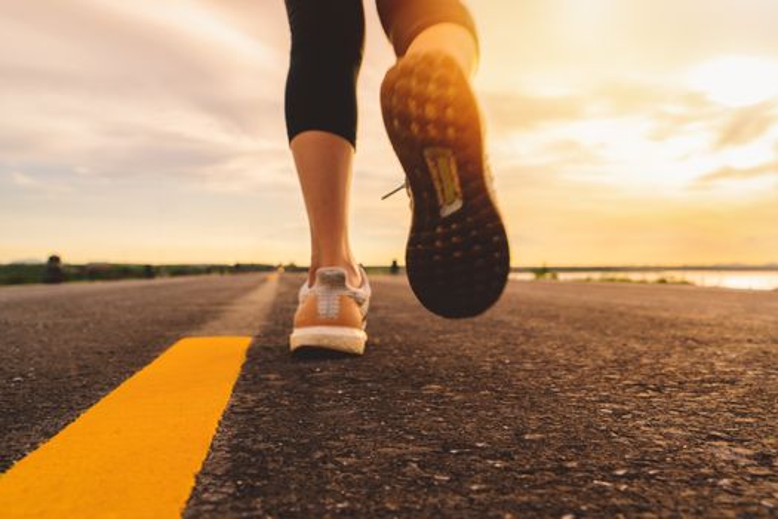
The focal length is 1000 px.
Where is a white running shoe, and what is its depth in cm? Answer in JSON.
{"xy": [332, 313], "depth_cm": 104.8}
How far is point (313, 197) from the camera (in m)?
1.071
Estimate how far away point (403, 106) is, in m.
0.919
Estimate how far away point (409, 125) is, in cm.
92.0
